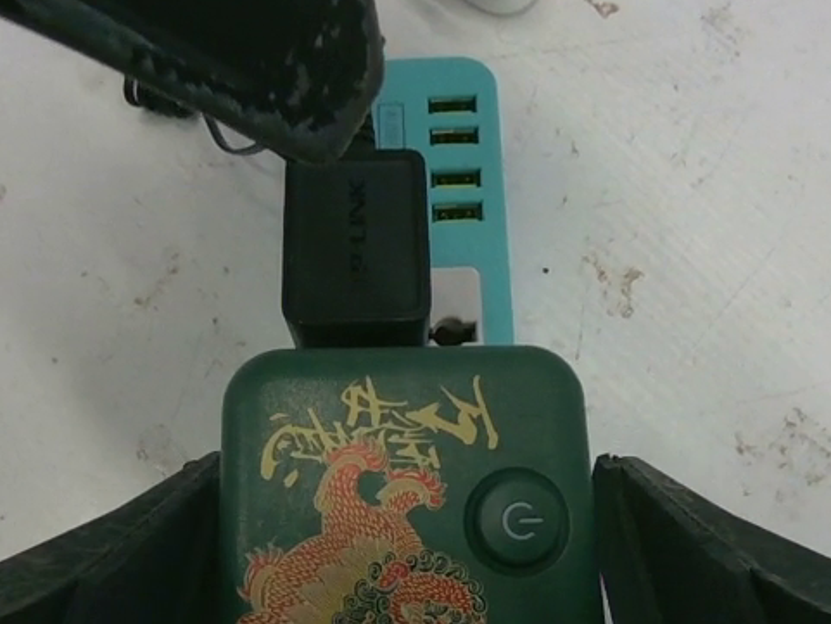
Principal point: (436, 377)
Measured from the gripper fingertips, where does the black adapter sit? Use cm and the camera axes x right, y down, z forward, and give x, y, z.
(-1.1, -4.1, -1.7)

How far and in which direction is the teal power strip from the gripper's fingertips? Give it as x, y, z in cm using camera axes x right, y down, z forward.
(0.2, -8.7, 4.7)

